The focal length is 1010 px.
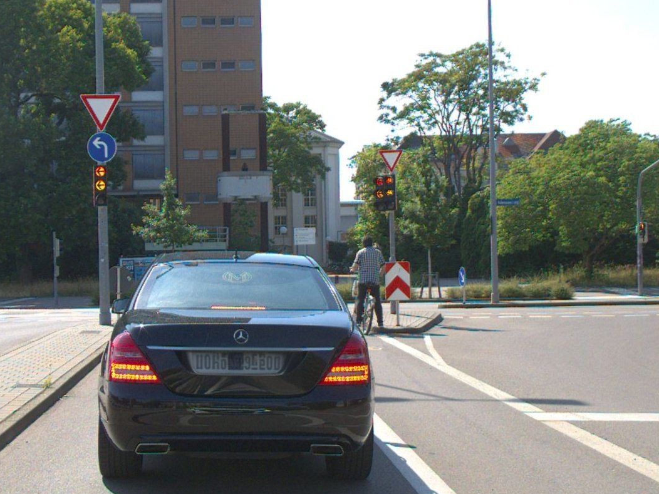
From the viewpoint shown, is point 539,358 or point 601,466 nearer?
point 601,466

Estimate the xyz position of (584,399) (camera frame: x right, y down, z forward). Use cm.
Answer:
(276, 159, 1129)

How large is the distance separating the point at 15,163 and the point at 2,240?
172 inches

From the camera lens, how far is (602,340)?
18.7m

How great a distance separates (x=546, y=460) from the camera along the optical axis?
782 cm

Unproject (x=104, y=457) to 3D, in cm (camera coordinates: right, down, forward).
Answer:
(-170, 153, 754)

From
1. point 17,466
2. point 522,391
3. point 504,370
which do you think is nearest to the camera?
point 17,466

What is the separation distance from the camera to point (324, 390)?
604cm

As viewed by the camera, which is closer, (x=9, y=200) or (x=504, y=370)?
(x=504, y=370)

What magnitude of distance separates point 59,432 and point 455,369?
22.7ft

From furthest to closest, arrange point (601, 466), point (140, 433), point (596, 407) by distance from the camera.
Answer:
point (596, 407)
point (601, 466)
point (140, 433)

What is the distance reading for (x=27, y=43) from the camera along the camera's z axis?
202ft

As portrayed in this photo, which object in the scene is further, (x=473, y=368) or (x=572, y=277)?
(x=572, y=277)

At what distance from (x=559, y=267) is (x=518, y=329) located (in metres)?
34.3

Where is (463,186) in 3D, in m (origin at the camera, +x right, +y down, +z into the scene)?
(10.32, -4.41, 79.39)

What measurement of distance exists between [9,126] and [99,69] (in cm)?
722

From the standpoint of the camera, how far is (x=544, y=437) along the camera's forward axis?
8.80m

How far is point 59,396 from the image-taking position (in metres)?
10.3

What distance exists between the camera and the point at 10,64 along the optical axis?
206ft

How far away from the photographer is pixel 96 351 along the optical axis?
574 inches

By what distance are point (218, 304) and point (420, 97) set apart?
73.3 m

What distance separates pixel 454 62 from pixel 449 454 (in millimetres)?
70965

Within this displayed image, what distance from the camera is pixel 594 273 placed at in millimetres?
54841
